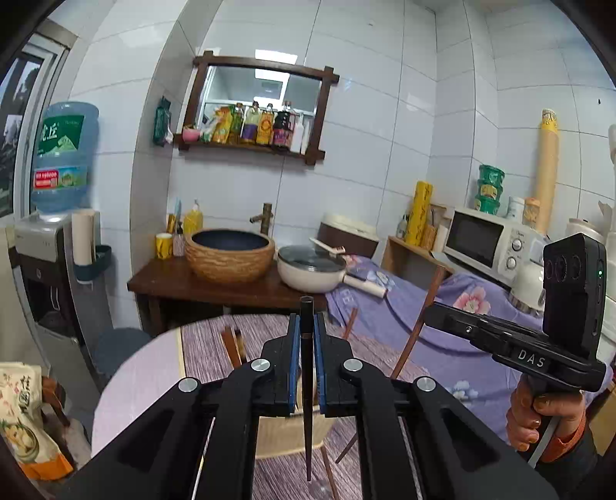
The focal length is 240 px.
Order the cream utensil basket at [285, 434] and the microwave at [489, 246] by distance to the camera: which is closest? The cream utensil basket
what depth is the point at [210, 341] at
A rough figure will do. 0.54 metres
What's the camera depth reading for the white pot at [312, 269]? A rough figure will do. 0.86 metres
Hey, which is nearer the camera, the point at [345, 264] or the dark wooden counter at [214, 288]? The dark wooden counter at [214, 288]
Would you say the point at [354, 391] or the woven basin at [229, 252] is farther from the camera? The woven basin at [229, 252]
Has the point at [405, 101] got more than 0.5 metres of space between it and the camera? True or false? True
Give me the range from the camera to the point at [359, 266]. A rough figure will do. 0.99 metres
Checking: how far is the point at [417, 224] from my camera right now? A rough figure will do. 1.19 metres
